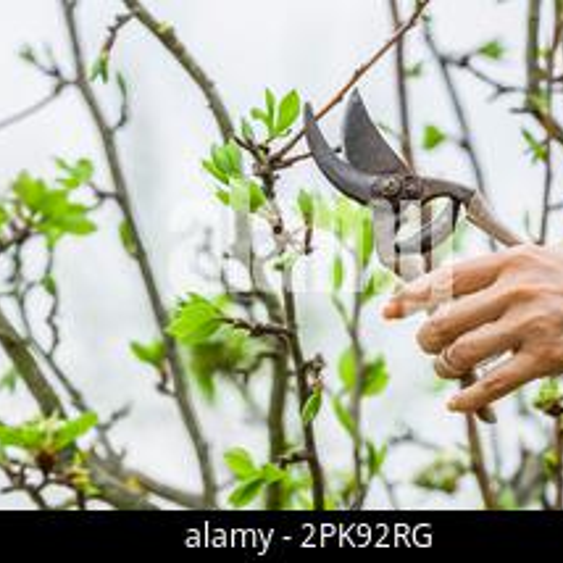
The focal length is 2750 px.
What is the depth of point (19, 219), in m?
2.160
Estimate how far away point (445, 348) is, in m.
1.390
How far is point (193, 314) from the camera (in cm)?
164.1
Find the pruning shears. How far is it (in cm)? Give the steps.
Pixel: (398, 201)
Endpoints: (309, 106), (493, 422)
Size in pixels = √((493 - 309)² + (422 - 106)²) = 366 px
Physical size ≈ 19.5 cm
Distance = focal length × physical size / size in pixels = 2750 × 19.5 / 366 = 146.5 cm
